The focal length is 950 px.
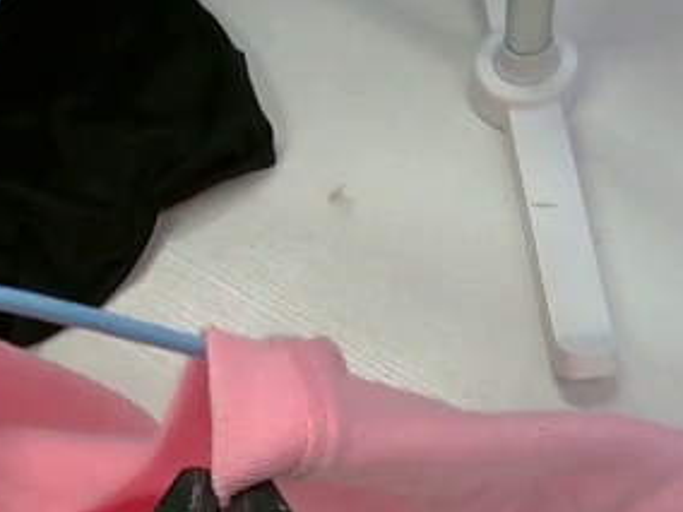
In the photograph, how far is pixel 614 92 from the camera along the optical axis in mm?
574

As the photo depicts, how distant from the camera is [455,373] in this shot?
1.654ft

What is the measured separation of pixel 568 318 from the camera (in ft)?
1.61

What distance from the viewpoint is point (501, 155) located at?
0.56m

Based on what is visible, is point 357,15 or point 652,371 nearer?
point 652,371

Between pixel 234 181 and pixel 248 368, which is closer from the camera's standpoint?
pixel 248 368

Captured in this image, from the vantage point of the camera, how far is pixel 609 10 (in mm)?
601

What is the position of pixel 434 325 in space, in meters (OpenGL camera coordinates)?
(0.048, -0.038, -0.518)

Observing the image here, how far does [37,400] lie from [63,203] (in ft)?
1.24

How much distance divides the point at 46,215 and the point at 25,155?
0.168 ft

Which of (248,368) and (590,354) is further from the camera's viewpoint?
(590,354)

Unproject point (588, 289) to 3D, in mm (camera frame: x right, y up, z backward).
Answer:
(123, -18, -498)

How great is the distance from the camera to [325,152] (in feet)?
1.88

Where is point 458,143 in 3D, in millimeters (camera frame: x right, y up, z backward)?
(65, 64, -568)

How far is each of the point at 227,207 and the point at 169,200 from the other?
34mm

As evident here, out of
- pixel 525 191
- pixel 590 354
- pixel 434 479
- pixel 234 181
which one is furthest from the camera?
pixel 234 181

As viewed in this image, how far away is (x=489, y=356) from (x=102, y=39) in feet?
1.05

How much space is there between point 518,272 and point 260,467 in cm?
40.7

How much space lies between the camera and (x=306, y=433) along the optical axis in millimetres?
142

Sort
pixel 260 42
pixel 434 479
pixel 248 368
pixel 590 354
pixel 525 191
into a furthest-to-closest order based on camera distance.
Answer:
pixel 260 42
pixel 525 191
pixel 590 354
pixel 434 479
pixel 248 368

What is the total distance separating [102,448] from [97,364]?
1.132 ft

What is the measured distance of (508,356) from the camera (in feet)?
1.66

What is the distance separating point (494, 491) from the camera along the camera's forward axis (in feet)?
0.60
